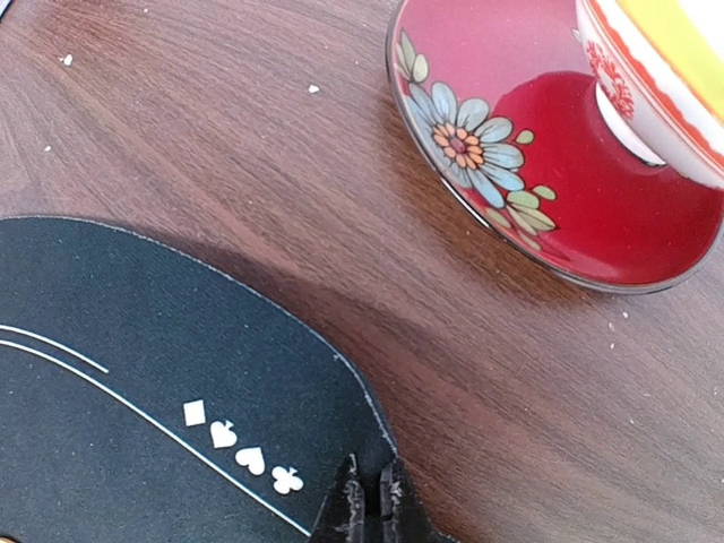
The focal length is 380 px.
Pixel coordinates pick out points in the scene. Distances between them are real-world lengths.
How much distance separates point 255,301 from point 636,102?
12.7 centimetres

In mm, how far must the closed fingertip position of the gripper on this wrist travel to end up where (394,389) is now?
27

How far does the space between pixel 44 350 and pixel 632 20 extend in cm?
21.0

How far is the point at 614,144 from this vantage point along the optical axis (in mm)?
126

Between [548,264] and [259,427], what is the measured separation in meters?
0.10

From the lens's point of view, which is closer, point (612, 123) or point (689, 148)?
point (689, 148)

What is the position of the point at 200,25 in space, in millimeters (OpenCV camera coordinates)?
(-75, -110, 138)

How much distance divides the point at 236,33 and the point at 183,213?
0.08 meters

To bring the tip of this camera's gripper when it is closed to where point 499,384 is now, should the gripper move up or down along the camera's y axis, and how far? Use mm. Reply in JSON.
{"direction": "up", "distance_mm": 18}

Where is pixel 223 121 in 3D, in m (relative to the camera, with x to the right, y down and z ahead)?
(-0.053, -0.054, 0.127)

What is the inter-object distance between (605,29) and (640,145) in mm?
59

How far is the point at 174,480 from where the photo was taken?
98 millimetres

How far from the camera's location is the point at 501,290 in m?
0.12

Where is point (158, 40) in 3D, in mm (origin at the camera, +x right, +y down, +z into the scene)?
(-95, -105, 136)

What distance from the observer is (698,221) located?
112mm

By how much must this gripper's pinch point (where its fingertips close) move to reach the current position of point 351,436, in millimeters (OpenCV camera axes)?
(-6, -6, 13)

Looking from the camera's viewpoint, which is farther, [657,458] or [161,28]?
[161,28]

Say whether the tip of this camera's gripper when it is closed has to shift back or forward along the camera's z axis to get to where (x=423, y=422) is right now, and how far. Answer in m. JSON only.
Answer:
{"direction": "forward", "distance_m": 0.017}

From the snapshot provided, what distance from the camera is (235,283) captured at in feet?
0.37

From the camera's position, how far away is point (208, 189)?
0.399 feet

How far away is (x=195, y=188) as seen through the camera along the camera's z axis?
122mm

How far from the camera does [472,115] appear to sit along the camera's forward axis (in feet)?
0.40

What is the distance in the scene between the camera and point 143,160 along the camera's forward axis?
0.12 metres

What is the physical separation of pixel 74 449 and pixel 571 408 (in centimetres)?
17.4

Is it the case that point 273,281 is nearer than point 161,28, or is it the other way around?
point 273,281

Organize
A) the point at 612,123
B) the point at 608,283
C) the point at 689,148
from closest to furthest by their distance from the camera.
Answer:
the point at 689,148
the point at 608,283
the point at 612,123

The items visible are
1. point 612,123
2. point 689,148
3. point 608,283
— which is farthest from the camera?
point 612,123
